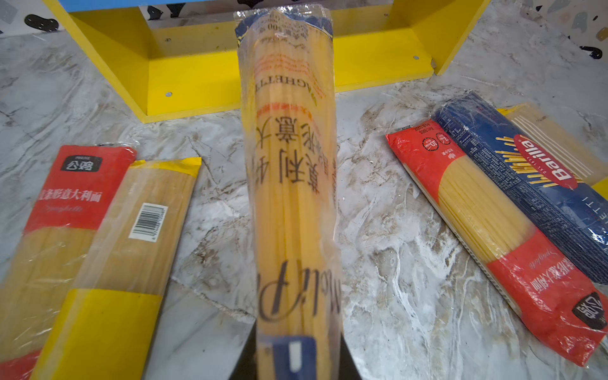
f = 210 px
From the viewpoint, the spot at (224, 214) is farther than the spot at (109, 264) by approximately three inches.
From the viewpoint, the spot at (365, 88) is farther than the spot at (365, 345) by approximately six inches.
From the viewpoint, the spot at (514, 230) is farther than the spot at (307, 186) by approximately seven inches.
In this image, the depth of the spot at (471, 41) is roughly seventeen inches.
